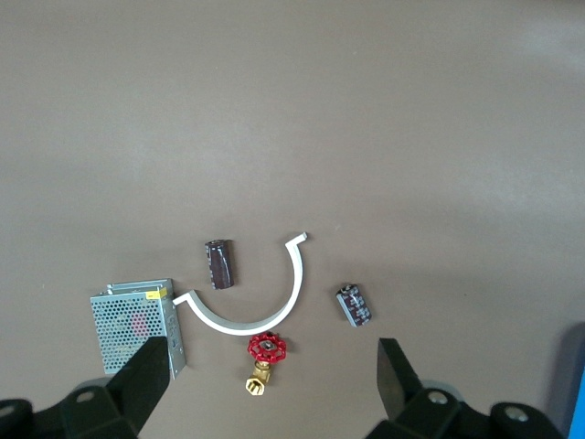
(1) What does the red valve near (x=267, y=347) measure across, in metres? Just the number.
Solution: 0.049
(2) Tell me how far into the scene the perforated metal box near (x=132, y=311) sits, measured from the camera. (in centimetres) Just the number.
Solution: 46.3
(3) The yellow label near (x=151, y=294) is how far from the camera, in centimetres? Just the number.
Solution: 45.8
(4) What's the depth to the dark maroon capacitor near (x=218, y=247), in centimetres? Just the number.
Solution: 45.7
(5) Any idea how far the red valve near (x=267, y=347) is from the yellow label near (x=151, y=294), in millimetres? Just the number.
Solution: 165
